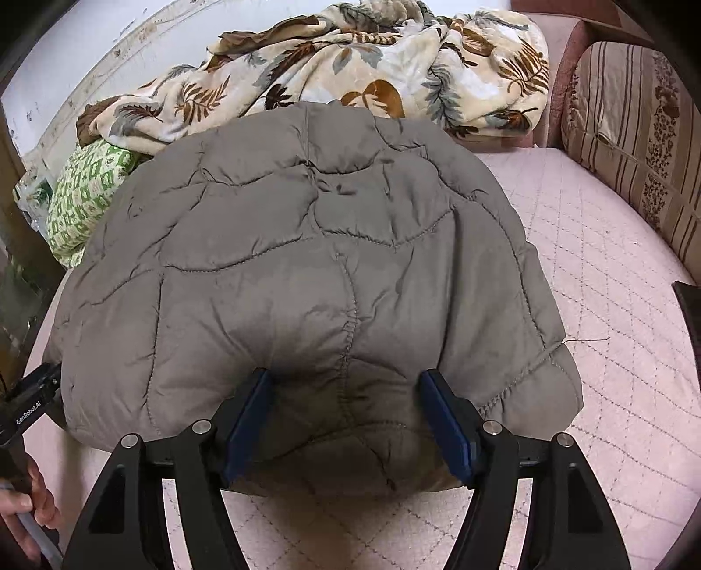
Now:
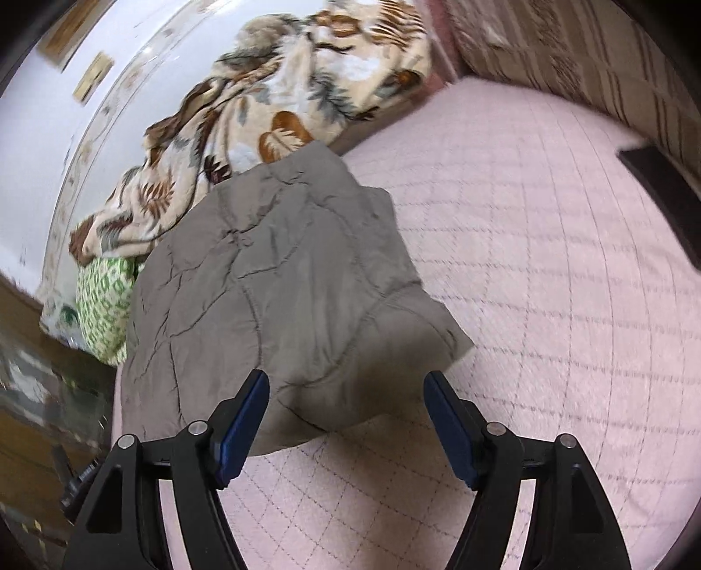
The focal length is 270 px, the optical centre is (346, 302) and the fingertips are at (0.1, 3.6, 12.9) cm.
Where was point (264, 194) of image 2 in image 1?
[365, 144]
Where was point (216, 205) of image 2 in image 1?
[298, 123]
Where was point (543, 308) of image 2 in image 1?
[613, 398]
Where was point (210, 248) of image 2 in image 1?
[270, 170]
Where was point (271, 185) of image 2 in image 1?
[375, 138]
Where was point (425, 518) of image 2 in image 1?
out of view
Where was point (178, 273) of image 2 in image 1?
[203, 182]
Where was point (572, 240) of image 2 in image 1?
[638, 343]
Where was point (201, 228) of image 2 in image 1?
[264, 140]
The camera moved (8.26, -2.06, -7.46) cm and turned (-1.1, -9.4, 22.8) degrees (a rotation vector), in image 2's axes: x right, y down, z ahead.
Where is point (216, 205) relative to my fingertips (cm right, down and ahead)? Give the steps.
Match in image 1: (298, 123)
Lens distortion: significant, but it mostly cancels in the depth
Without the rotation = (298, 123) rotated by (1.1, 9.4, -22.8) degrees = (277, 146)
Shift in x = 277 - 216 = 61 px
Pixels from centre = 277 - 346 = -69 px
Depth = (focal length × move right - pixels from centre × move ahead) / shift = (270 × 8.26 - (-69) × (-7.46)) / 61 = (2230.2 - 514.74) / 61 = 1715.46 / 61 = 28.1 cm
Right of the camera ≈ -15.5 cm
Down from the camera ≈ -11.7 cm
Offset = (right, down, depth) - fingertips = (-15.5, -11.7, 28.1) - (0.1, 3.6, 12.9) = (-15.6, -15.3, 15.2) cm
Between the fingers? no
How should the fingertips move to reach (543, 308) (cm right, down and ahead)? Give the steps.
Match in image 1: (613, 398)
Lens distortion: too large to triangulate
Estimated depth ≈ 15.2 cm
Right of the camera ≈ 13.7 cm
Down from the camera ≈ 0.4 cm
Offset = (right, down, depth) - fingertips = (13.7, 0.4, 15.2) - (0.1, 3.6, 12.9) = (13.6, -3.2, 2.3) cm
Between the fingers? no
